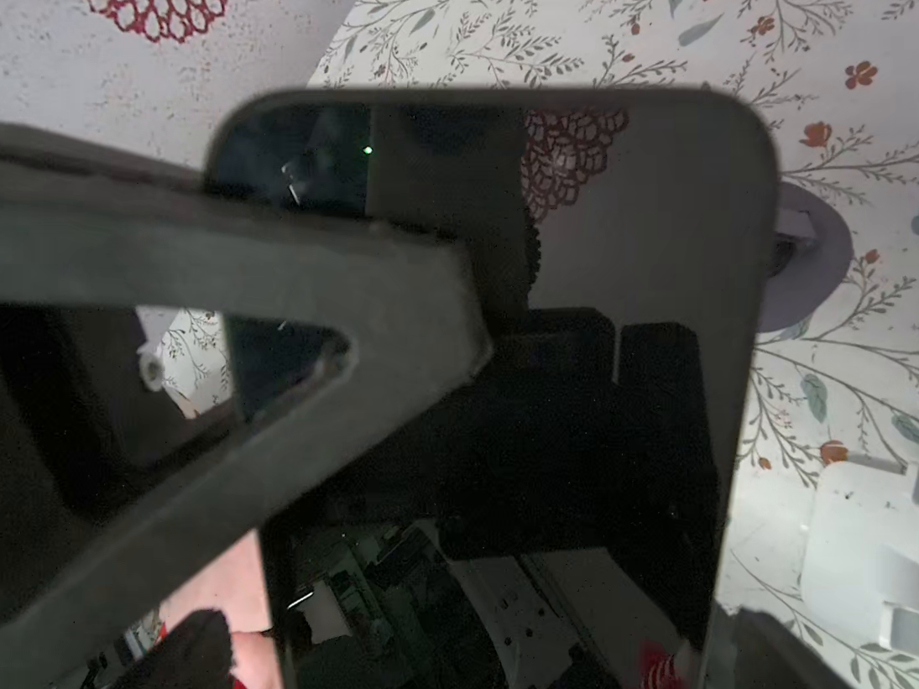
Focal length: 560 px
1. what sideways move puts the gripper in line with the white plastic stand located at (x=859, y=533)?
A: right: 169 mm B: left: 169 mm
A
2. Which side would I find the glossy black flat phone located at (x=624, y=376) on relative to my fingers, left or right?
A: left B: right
B
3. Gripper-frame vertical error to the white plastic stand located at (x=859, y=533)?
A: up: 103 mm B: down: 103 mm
B
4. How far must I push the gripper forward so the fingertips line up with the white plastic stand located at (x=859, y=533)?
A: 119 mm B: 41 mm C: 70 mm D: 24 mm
A
